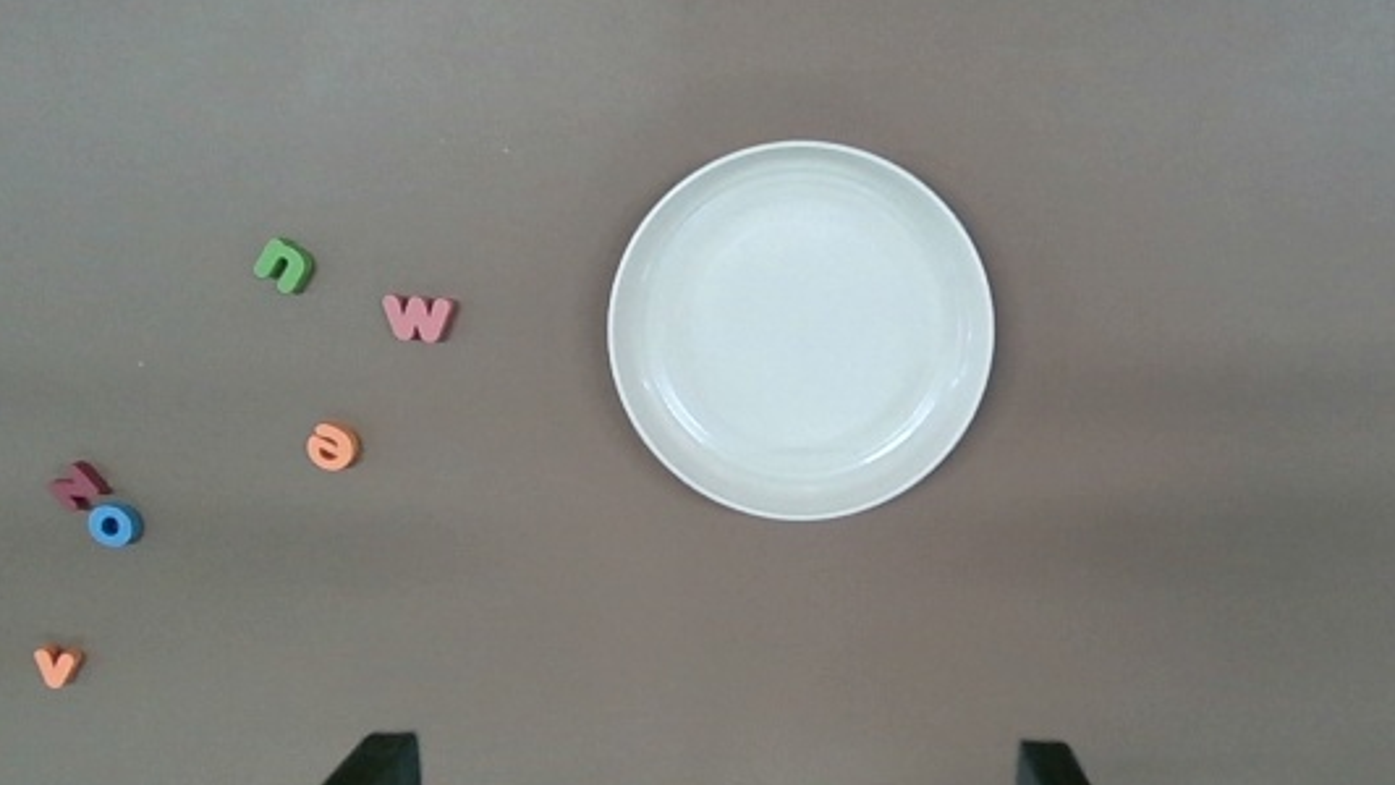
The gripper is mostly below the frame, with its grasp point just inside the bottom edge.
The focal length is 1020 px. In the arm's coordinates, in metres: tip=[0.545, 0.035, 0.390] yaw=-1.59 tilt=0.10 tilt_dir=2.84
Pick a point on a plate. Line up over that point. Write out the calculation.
Plate: pixel (802, 325)
Where the gripper would land: (786, 354)
Error right in the image ≈ 0.008 m
Error up in the image ≈ 0.016 m
Image right, in the arm's axes = (cos(yaw), sin(yaw)) = (cos(-1.59), sin(-1.59)) = (-0.019, -1.000)
Image up, in the arm's axes = (-sin(yaw), cos(yaw)) = (1.000, -0.019)
Move = error right * image right + error up * image up = 0.008 * (-0.019, -1.000) + 0.016 * (1.000, -0.019) = (0.016, -0.008) m
New position = tip + move = (0.545, 0.035) + (0.016, -0.008) = (0.561, 0.027) m
Distance to move = sqrt(0.016^2 + (-0.008)^2) = 0.018 m
Lined up to begin with (within 0.02 m)? 0.018 < 0.02, so yes
